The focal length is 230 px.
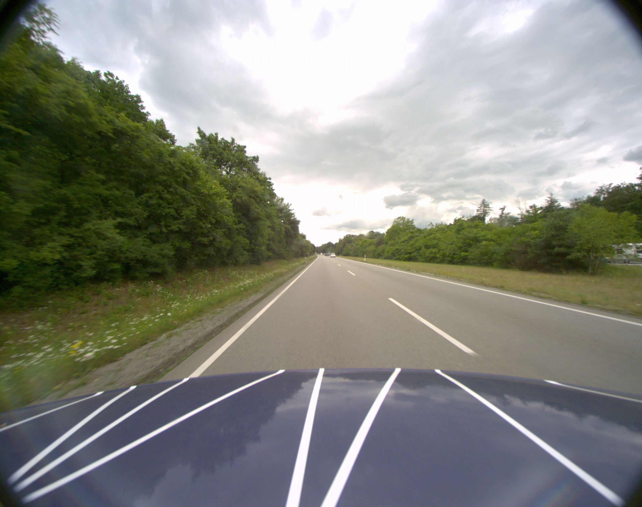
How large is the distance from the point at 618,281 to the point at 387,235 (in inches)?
2220

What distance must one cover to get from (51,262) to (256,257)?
18683 mm

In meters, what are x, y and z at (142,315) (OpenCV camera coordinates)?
(-5.55, 1.82, 6.95)

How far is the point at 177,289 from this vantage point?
382 inches

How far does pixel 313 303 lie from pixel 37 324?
6525mm

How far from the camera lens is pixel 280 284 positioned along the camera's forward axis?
1278 cm

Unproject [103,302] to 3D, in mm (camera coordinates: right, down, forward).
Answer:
(-6451, 1384, 6659)

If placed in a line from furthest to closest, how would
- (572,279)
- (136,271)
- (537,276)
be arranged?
(537,276)
(572,279)
(136,271)

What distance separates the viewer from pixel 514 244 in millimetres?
21801

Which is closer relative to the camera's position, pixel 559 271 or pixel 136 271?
pixel 136 271

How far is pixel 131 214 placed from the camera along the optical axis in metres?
7.83

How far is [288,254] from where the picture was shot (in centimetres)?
4223

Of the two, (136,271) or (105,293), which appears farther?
(136,271)

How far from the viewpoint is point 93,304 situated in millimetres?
6488

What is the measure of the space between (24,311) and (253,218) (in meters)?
17.0

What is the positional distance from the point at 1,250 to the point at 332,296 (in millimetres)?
8389

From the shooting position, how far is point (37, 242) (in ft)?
19.2

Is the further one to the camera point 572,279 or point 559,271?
point 559,271

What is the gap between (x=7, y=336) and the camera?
4.38m

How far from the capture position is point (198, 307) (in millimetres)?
7246

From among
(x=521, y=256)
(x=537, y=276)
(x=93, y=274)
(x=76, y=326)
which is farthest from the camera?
(x=521, y=256)

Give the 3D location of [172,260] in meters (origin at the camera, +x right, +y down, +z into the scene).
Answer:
(-6.18, 0.20, 9.29)

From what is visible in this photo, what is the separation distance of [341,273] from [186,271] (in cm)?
1055
